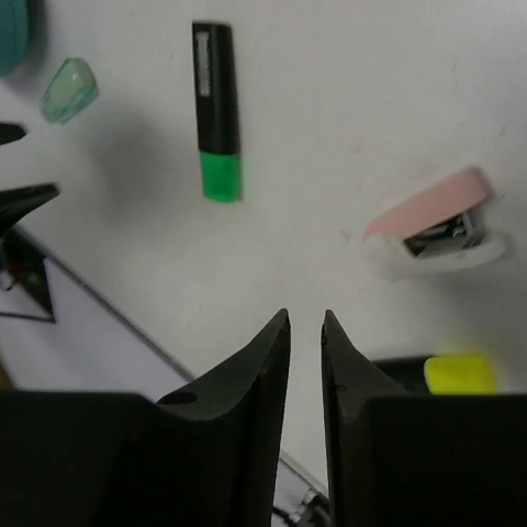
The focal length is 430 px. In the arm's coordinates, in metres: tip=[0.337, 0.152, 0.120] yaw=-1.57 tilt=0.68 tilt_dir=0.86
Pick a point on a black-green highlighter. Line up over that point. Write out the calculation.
Black-green highlighter: at (212, 41)
Going straight down, the gripper lands at: (396, 242)
Error right in the picture ~ -0.124 m
Error up in the picture ~ 0.089 m
Picture right, in the arm's axes = (cos(yaw), sin(yaw)) = (cos(-1.57), sin(-1.57)) = (0.001, -1.000)
Picture up, in the arm's axes = (-sin(yaw), cos(yaw)) = (1.000, 0.001)
Move = error right * picture right + error up * picture up = -0.124 * (0.001, -1.000) + 0.089 * (1.000, 0.001) = (0.089, 0.124) m
New position = tip + move = (0.337, 0.152) + (0.089, 0.124) = (0.426, 0.276) m
Distance to move = sqrt(0.089**2 + 0.124**2) = 0.153 m
Lined up before the move (within 0.02 m)? 0.153 >= 0.02, so no
